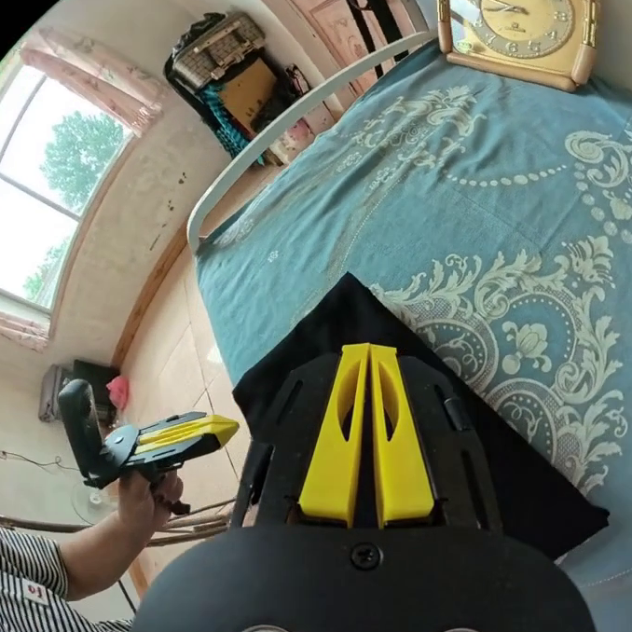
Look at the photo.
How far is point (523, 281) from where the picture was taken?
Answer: 254 mm
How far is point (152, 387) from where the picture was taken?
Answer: 2427 mm
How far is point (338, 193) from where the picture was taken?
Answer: 510 mm
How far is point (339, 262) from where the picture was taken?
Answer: 439 mm
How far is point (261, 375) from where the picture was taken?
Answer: 367 mm
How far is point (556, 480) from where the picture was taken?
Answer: 144 mm
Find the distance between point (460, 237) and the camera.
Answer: 326 mm
